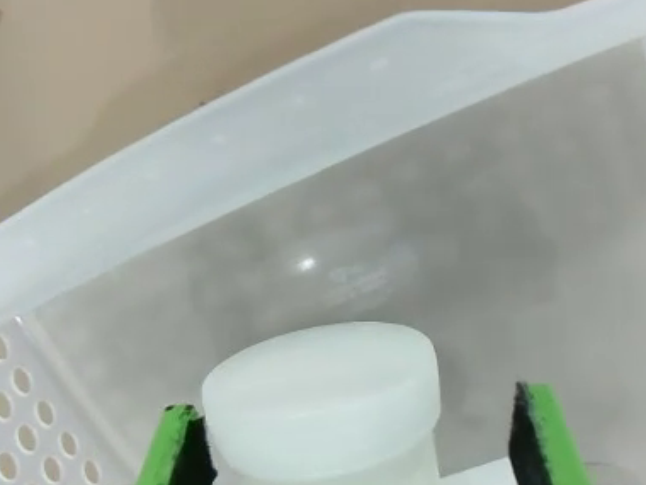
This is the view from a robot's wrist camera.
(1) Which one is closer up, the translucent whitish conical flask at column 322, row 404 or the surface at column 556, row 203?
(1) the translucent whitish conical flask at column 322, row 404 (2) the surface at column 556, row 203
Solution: 1
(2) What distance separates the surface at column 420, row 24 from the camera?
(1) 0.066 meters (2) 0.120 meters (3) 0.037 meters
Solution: 1
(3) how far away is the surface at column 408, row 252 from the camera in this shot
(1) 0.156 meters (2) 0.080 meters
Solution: 1
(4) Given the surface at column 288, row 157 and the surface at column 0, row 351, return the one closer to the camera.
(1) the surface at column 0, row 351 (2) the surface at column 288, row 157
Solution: 2
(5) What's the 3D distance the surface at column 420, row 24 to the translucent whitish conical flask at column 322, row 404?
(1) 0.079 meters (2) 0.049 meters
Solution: 1
